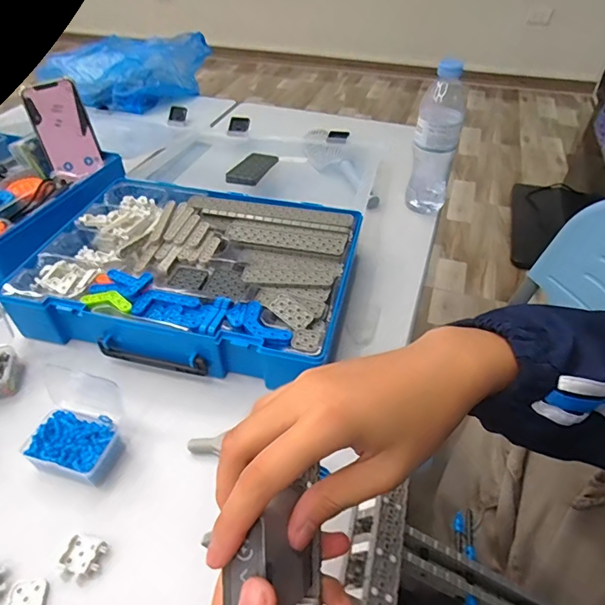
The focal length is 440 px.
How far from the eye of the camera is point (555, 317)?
287 millimetres

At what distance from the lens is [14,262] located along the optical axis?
54.8cm

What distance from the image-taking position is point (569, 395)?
253 mm

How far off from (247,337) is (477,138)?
7.727ft

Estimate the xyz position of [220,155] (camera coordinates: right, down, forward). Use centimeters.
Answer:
(-15.7, -28.0, 84.6)

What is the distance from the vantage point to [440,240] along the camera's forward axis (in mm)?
1722

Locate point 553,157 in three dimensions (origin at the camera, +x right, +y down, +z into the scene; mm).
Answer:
(1220, -708, 2159)

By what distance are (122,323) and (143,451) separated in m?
0.13

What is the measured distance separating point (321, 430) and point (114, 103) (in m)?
0.99

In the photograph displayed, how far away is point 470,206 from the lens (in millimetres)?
1845

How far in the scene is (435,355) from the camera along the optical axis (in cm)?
24.0

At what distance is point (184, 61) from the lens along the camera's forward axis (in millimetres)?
1046

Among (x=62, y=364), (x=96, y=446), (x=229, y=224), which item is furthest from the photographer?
(x=229, y=224)

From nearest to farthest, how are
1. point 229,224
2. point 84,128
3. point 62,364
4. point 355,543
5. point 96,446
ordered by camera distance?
point 355,543 < point 96,446 < point 62,364 < point 229,224 < point 84,128

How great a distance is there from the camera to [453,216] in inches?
70.23

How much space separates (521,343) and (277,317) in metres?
0.25

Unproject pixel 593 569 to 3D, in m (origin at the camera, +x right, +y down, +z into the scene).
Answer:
(0.279, 0.256, 0.426)

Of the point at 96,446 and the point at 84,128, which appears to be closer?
the point at 96,446

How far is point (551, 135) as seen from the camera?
2256mm

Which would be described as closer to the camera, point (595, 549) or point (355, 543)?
point (355, 543)

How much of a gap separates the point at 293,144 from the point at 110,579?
69.3 centimetres

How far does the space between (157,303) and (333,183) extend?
1.342 feet

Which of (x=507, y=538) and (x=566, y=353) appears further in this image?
(x=507, y=538)
